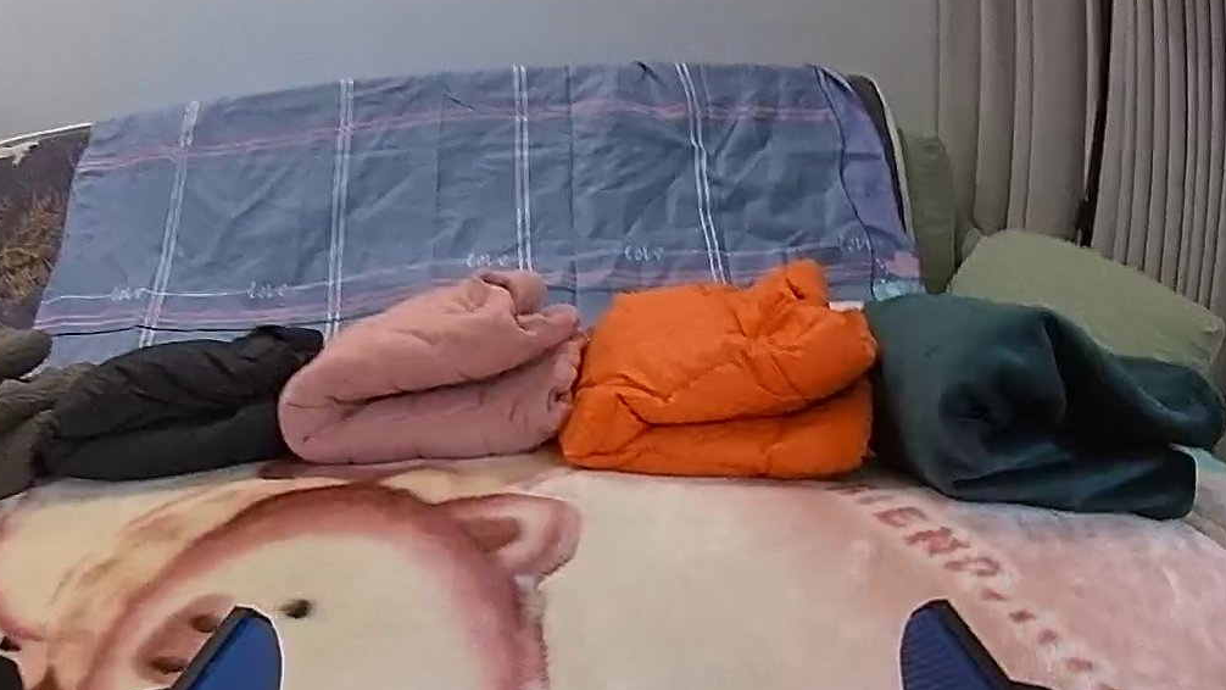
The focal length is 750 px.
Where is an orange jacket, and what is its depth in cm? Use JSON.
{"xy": [739, 382], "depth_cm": 50.4}
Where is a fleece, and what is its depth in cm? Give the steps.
Position in the image: (461, 371)
Edge pixels: (297, 374), (579, 359)
Size in pixels = sqrt((579 - 297)**2 + (374 - 359)**2) = 282 px
Physical size ~ 21.8 cm
Depth = focal length * physical size / size in pixels = 750 * 21.8 / 282 = 58.0 cm
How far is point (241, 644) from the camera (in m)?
0.097
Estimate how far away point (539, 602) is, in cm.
39.3
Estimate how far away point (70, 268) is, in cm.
108.8
